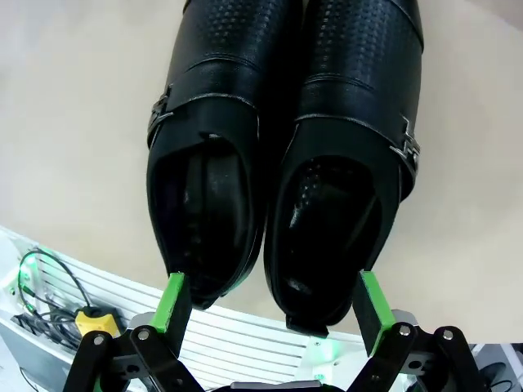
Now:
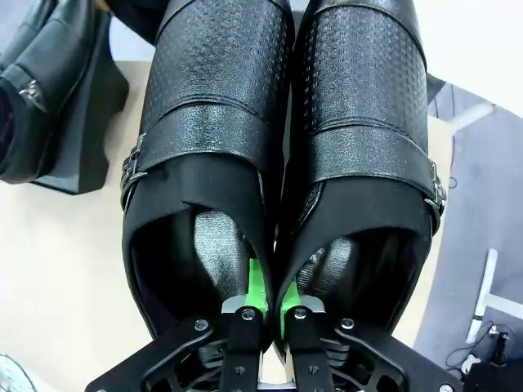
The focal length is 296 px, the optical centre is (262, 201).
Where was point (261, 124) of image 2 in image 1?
moved
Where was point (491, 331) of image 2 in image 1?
out of view
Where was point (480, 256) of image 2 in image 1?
out of view
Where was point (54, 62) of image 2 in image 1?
out of view
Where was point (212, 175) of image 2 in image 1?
moved
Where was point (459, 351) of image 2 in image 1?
out of view
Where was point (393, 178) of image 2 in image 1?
moved
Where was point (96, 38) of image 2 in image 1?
out of view
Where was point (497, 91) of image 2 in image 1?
out of view
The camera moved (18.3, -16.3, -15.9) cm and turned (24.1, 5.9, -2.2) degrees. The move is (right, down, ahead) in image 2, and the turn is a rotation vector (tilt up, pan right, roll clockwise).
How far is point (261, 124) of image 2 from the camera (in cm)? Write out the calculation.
Same point in image 1: it moved, so can't triangulate
Depth ≈ 12.7 cm
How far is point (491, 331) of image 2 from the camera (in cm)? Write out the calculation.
Same point in image 1: out of view, so can't triangulate
Depth ≈ 103.9 cm
